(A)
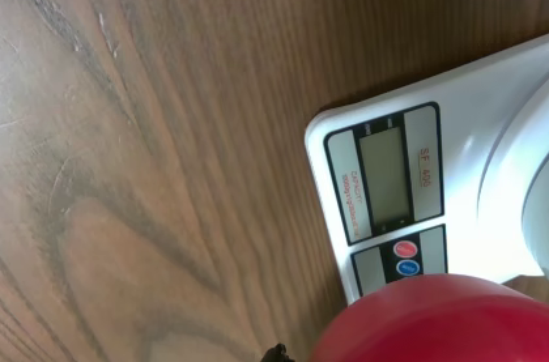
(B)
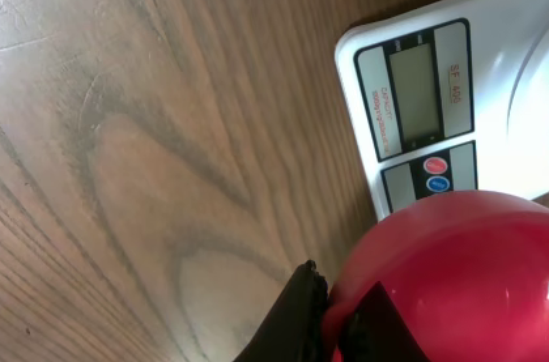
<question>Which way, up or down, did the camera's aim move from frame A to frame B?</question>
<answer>down</answer>
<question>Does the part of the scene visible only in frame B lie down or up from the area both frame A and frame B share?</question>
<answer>down</answer>
